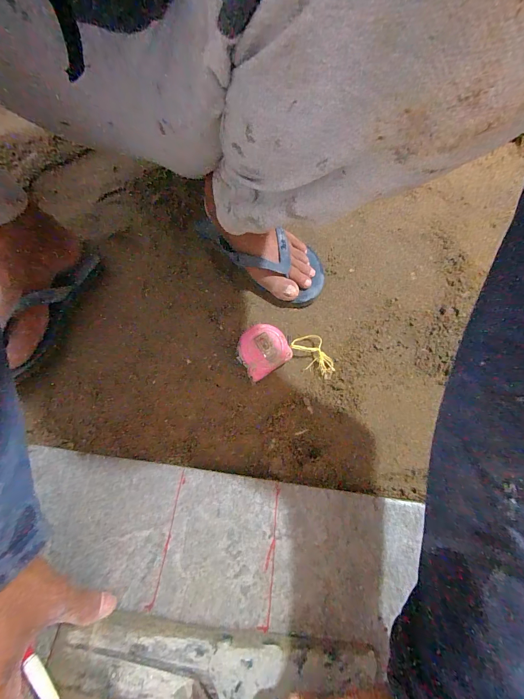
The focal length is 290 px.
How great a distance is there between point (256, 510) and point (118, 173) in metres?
0.608

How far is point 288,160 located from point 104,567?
0.404 metres

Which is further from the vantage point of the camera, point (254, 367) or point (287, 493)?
point (254, 367)

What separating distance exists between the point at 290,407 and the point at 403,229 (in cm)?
36.8

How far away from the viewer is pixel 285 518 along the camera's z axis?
1.060ft

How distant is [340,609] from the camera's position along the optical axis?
291 millimetres

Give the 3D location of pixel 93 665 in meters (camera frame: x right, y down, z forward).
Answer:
(-0.155, 0.291, 0.270)

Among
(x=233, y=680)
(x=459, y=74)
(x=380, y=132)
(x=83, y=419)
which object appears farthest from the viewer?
(x=83, y=419)

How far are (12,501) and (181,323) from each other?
0.265 meters

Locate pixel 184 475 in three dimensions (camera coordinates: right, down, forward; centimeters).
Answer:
(-9.0, 14.6, 34.1)

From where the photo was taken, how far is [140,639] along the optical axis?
27.9cm

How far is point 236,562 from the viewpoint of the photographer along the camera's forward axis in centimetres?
30.6

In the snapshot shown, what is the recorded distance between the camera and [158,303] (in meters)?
0.448

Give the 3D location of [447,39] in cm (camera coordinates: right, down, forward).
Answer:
(5.5, -9.2, 8.7)

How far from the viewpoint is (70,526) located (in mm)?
320

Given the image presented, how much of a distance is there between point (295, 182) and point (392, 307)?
313mm

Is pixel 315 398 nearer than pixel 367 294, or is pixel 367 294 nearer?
pixel 315 398

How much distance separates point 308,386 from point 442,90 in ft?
1.099

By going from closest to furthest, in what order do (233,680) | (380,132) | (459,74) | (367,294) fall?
(459,74)
(380,132)
(233,680)
(367,294)

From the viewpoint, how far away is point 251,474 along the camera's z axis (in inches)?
13.87

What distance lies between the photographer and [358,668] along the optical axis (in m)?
0.270

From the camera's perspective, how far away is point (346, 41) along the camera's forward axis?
0.106 metres
